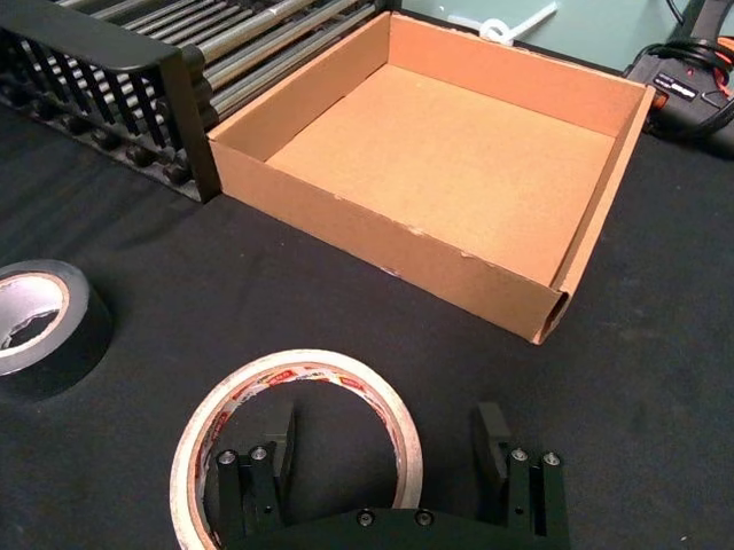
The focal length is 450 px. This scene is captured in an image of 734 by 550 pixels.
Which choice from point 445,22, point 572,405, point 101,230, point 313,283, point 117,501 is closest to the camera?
point 117,501

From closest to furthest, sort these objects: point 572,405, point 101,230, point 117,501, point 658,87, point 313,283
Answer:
point 117,501, point 572,405, point 313,283, point 101,230, point 658,87

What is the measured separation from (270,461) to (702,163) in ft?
1.074

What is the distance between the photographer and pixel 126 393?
19.1 centimetres

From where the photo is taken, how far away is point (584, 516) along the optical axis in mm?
165

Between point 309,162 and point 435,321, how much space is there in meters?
0.139

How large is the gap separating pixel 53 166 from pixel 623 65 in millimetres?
436

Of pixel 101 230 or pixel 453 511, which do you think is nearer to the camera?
pixel 453 511

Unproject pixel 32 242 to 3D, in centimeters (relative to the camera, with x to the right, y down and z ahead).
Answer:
(-18.3, -2.1, 24.3)

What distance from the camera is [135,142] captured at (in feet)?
0.880

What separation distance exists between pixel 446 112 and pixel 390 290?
0.553 ft

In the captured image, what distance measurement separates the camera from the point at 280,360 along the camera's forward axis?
193 millimetres

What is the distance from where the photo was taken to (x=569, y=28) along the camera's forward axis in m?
0.378

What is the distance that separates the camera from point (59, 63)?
25.8cm

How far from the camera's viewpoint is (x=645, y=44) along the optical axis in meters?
0.356

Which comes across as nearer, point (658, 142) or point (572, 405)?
point (572, 405)

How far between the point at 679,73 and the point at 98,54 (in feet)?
1.114

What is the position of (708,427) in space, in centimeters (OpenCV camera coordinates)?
(14.1, 6.1, 18.7)

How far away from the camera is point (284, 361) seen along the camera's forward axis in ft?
0.632

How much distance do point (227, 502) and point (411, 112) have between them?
0.277 metres

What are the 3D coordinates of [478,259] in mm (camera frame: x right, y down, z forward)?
(46, -9, 190)

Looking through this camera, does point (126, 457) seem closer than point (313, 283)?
Yes

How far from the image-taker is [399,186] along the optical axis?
276mm
